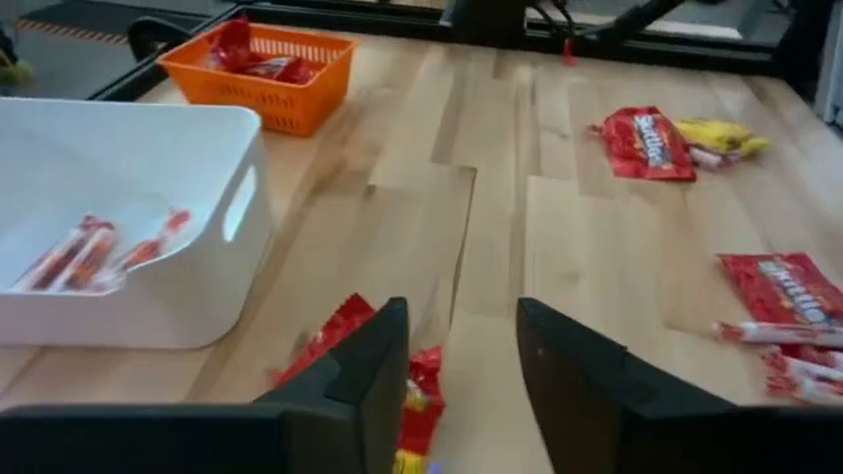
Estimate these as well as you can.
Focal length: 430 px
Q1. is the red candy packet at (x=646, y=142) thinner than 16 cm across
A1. yes

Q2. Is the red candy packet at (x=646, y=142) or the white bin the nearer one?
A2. the white bin

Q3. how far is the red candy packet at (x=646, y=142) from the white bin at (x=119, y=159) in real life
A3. 42.9 cm

